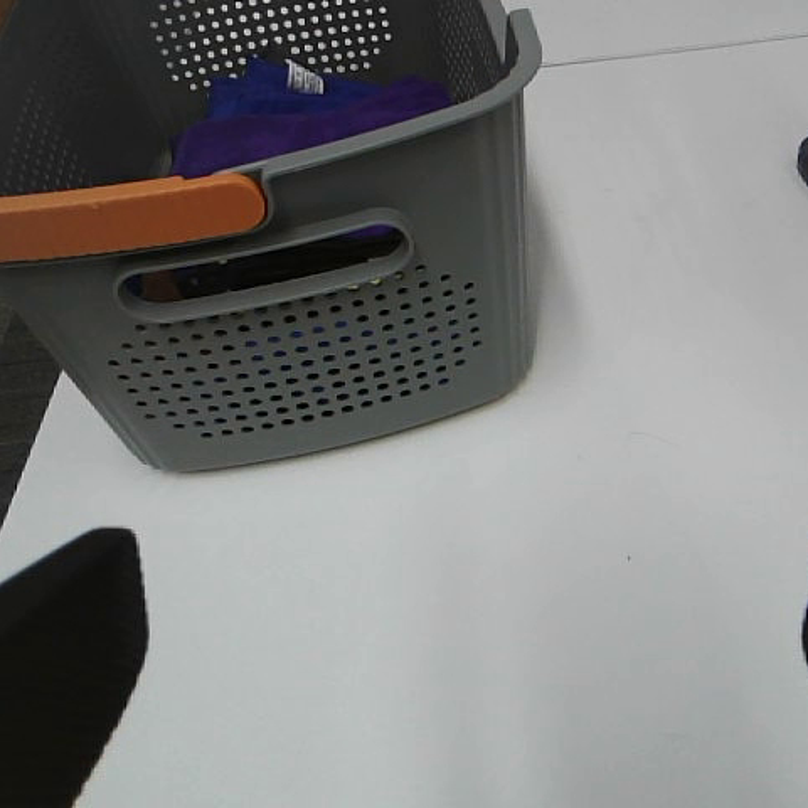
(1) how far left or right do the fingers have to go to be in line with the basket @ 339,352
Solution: 6.3 centimeters to the left
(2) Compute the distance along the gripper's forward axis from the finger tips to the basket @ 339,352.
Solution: 26.9 centimeters
